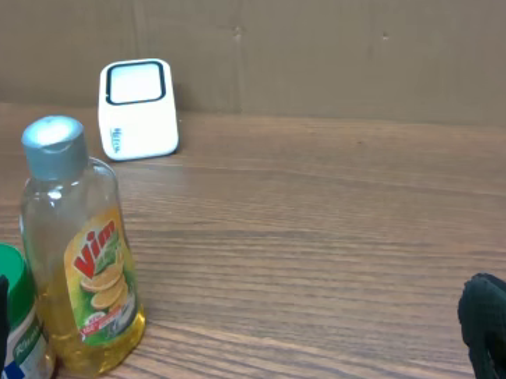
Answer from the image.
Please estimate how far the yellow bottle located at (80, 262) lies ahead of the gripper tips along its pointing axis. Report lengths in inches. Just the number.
4.9
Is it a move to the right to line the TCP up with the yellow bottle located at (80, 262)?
nope
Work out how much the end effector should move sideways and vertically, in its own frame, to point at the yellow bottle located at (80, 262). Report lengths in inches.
3.6 left and 4.0 down
